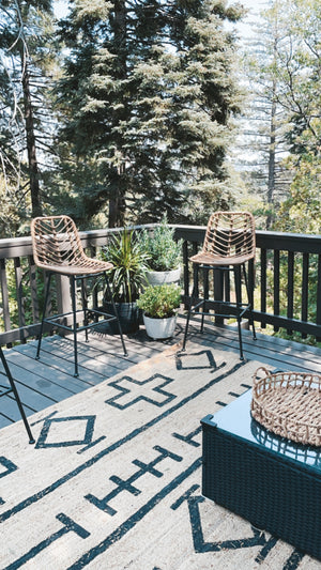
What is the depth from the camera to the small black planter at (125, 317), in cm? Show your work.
Edges: (101, 310), (139, 310)
True size across the view: about 32.3 cm
Size in the image = 139 - 101 = 38 px
Focal length: about 440 px
Distance = focal length * true size / size in the image = 440 * 32.3 / 38 = 374.0 cm
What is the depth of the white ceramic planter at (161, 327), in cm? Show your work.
Edges: (144, 324), (176, 324)
True size across the view: about 26.5 cm
Size in the image = 176 - 144 = 32 px
Distance = focal length * true size / size in the image = 440 * 26.5 / 32 = 364.4 cm
